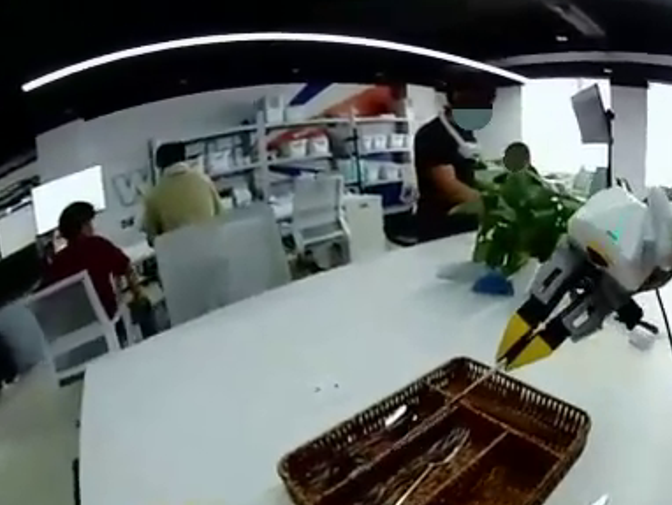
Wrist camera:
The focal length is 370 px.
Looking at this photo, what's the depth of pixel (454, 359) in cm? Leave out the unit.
55.8

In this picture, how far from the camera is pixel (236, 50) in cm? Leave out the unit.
408.3

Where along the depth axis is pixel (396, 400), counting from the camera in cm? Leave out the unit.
50.1

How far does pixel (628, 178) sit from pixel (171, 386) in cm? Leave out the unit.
539.3

